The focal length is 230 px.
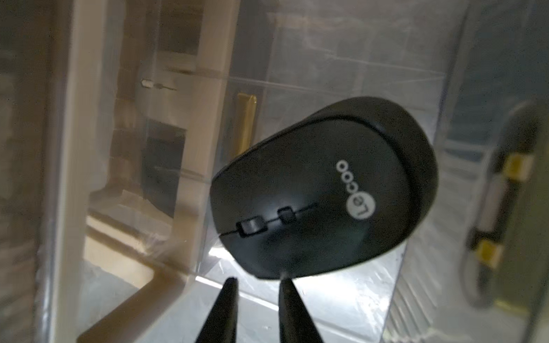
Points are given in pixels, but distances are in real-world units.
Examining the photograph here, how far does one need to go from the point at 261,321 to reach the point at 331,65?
22.9 centimetres

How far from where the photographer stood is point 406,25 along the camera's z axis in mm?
175

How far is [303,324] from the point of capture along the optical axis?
0.073m

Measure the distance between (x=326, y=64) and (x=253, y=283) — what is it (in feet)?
0.647

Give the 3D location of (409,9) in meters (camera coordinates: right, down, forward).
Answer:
(0.098, -0.110, 0.173)

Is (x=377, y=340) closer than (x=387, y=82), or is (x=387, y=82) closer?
(x=387, y=82)

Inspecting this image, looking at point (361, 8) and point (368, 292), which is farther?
point (368, 292)

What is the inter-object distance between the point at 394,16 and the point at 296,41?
7.3 cm

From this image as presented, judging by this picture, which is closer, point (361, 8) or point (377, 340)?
point (361, 8)

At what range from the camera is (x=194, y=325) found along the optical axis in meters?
0.261

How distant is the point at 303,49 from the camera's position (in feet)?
0.639

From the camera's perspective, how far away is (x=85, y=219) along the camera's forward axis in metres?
0.075

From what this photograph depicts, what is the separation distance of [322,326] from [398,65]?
0.212 meters

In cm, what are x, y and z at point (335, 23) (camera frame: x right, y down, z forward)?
(4.8, -11.1, 18.6)

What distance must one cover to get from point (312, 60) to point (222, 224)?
14.9 cm

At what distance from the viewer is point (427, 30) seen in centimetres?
17.2

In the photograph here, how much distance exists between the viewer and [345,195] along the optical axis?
0.288 ft

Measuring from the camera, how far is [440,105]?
6.92 inches

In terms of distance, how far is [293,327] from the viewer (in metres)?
0.072

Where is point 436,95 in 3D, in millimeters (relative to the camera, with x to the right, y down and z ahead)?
(115, -52, 176)

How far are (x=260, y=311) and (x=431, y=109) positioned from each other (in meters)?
0.219
